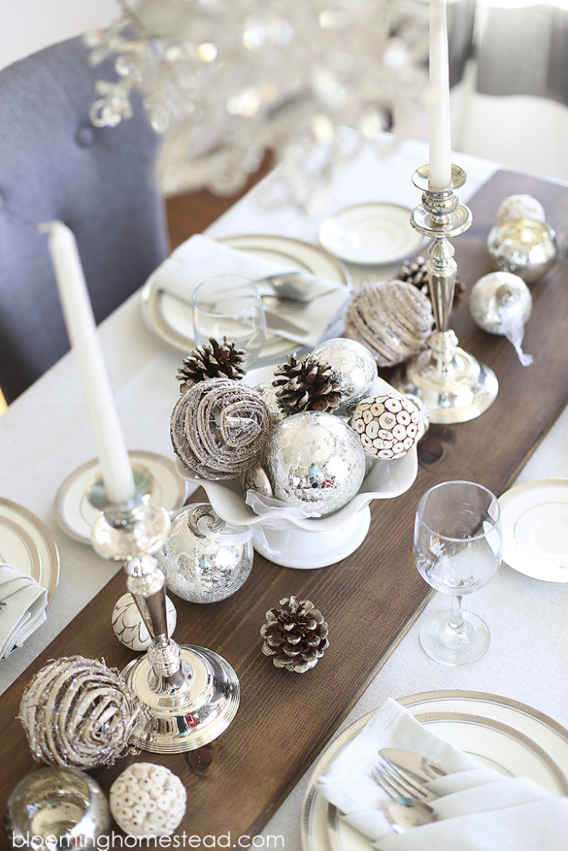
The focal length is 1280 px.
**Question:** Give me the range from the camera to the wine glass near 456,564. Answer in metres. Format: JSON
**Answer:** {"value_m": 1.10}

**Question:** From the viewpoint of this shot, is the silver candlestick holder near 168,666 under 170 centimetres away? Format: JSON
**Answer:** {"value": true}

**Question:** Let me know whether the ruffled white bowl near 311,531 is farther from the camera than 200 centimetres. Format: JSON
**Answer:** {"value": false}

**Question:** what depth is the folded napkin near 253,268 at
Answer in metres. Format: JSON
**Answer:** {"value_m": 1.52}

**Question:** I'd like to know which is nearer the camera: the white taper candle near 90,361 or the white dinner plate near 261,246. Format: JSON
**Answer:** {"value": "white taper candle"}

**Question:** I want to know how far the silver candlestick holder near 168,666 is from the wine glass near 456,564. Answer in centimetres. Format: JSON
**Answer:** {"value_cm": 26}

